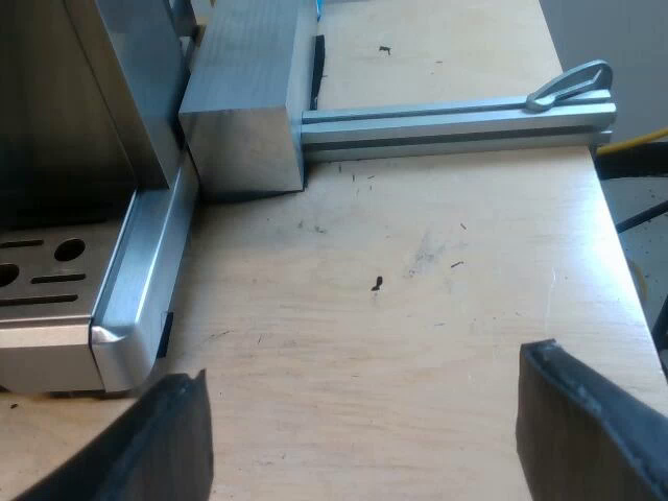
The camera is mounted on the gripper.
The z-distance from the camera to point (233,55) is 48.8 centimetres.
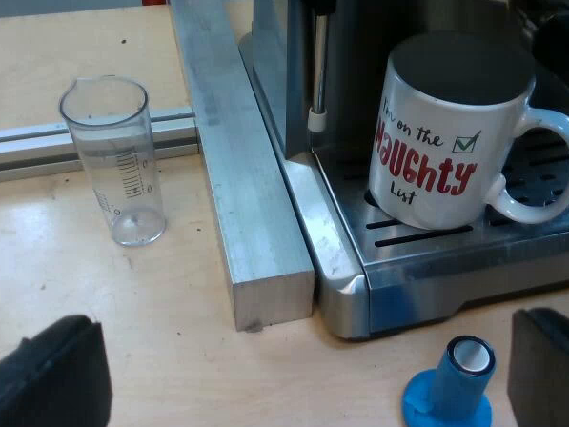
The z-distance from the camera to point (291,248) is 36.2 centimetres.
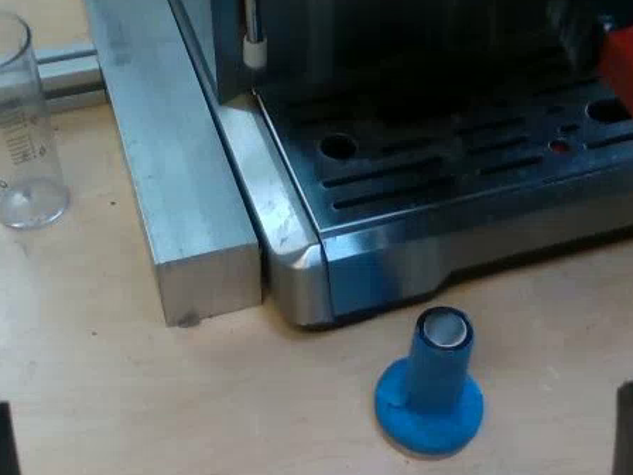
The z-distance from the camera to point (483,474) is 39.0 centimetres.
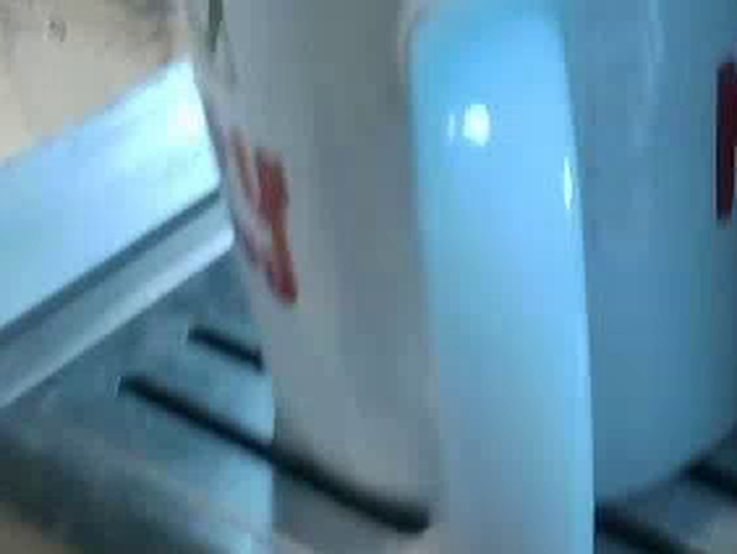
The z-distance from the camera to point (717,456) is 23.0 centimetres.
